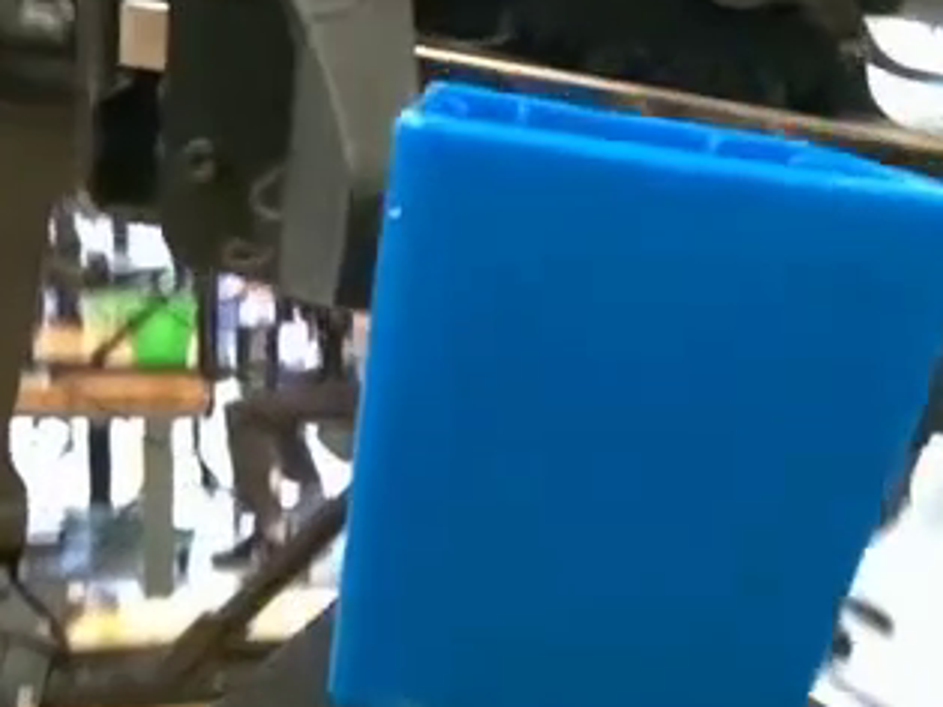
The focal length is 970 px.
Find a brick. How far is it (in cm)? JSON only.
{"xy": [645, 465], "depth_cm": 5.7}
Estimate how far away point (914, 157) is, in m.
0.138
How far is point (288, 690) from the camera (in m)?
0.080
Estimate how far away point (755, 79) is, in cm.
14.3
